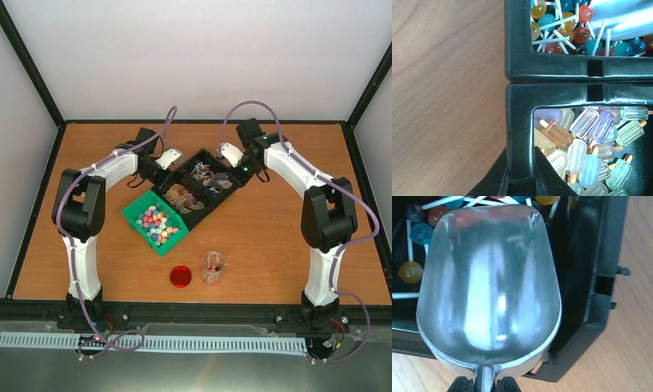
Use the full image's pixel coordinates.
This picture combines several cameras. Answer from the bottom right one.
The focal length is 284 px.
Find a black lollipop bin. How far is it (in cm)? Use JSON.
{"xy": [605, 228], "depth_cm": 11.1}
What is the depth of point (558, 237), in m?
0.166
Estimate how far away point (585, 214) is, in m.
0.130
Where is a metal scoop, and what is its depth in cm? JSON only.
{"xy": [490, 285], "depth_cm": 10.5}
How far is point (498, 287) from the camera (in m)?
0.104
